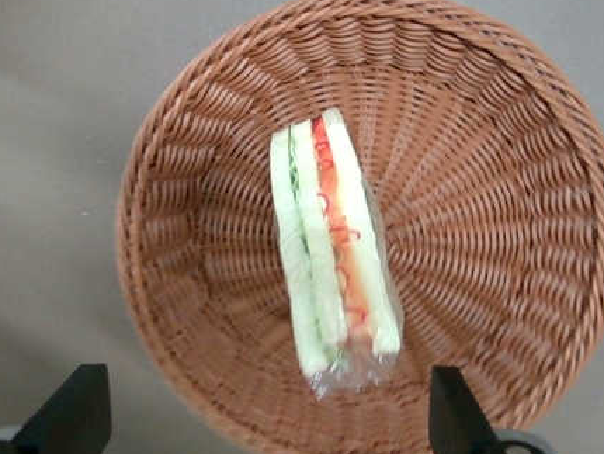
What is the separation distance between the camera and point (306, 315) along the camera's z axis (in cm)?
26.1

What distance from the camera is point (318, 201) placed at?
288mm

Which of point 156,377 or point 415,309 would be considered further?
point 156,377

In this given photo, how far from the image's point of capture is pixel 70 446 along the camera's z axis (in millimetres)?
128

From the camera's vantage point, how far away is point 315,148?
1.003ft

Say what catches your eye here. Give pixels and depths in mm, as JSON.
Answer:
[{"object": "basket", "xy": [507, 219], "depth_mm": 346}]

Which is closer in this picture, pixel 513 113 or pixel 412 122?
pixel 513 113

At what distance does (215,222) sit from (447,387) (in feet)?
0.826

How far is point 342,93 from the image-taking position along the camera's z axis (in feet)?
1.110

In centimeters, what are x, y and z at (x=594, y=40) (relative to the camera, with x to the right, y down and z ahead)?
(18.5, -11.8, 33.3)

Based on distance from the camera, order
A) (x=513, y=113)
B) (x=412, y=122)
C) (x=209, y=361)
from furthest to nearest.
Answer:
(x=209, y=361) → (x=412, y=122) → (x=513, y=113)

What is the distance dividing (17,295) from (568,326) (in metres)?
0.371

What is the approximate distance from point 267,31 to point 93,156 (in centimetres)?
15.9

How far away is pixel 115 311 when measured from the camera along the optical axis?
0.395 m

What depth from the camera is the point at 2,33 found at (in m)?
0.357

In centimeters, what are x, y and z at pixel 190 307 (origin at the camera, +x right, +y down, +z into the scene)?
(-7.3, 5.2, 36.2)

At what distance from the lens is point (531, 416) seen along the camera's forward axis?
0.329 metres

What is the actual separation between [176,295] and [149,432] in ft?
0.420
